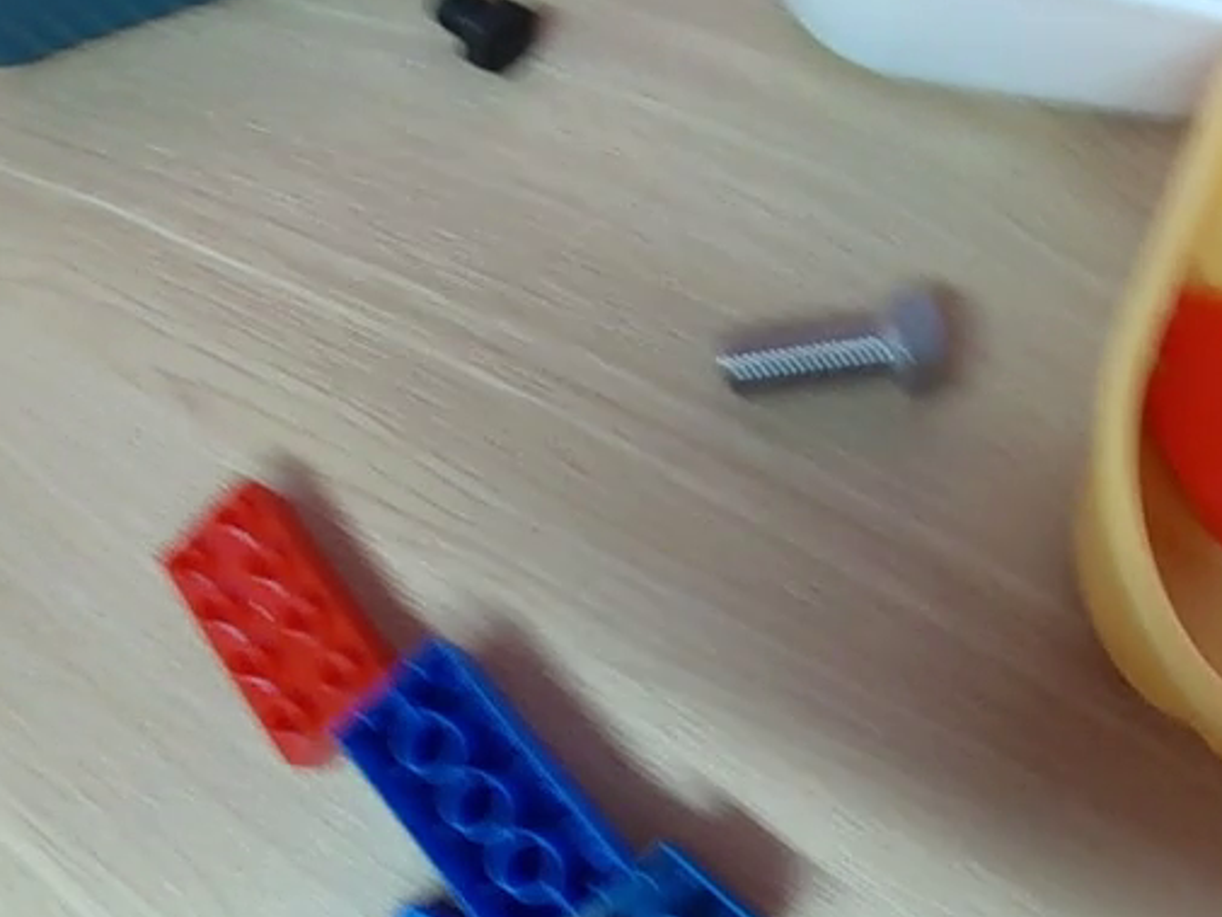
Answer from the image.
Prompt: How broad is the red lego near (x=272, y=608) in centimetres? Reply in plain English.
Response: The estimated width of the red lego near (x=272, y=608) is 3.3cm.

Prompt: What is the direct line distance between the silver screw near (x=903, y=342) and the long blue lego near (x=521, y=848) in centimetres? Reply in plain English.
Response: A string stretched from the silver screw near (x=903, y=342) to the long blue lego near (x=521, y=848) would measure 13.1cm.

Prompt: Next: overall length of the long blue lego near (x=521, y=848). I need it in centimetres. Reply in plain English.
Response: Tip to tip, the long blue lego near (x=521, y=848) measures about 6.1cm.

